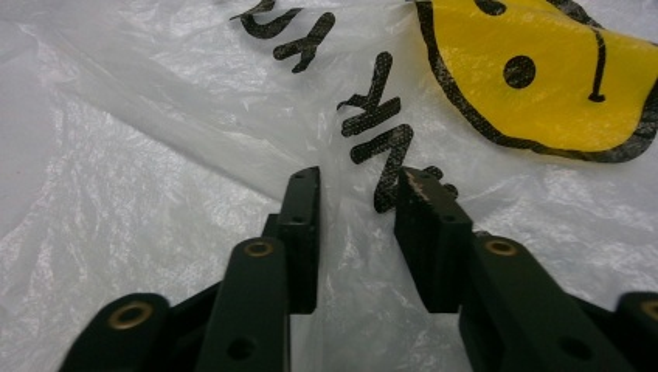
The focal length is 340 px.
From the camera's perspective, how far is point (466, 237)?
0.072m
